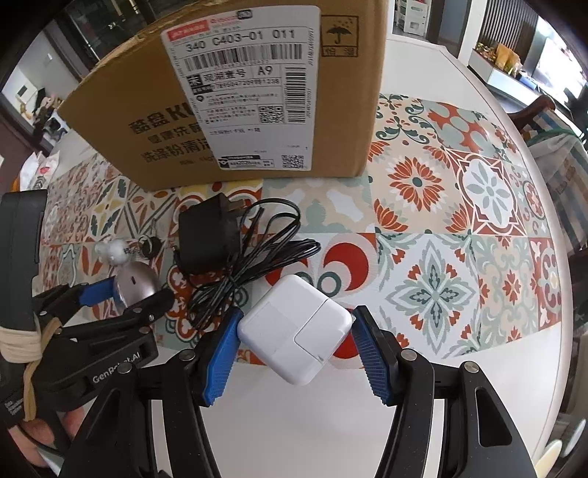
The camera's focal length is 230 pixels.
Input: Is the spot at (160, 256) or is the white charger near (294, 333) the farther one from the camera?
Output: My answer is the spot at (160, 256).
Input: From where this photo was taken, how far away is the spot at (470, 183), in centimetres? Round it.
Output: Approximately 17 cm.
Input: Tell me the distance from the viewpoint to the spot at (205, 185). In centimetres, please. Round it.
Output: Somewhere near 20 cm.
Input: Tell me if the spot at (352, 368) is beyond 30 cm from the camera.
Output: no
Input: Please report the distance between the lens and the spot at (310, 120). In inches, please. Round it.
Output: It's 5 in away.
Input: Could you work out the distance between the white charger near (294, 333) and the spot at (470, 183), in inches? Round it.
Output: Just about 8 in.
